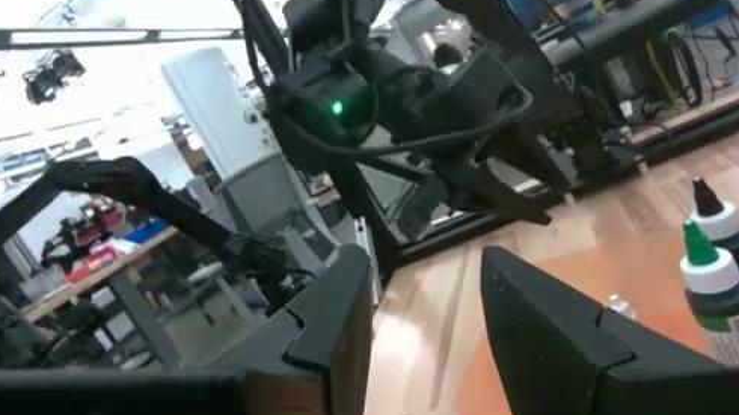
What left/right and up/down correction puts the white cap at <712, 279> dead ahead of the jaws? The offset is 17.3 centimetres to the right and 9.1 centimetres down.
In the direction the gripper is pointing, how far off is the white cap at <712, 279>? 13.6 centimetres forward.
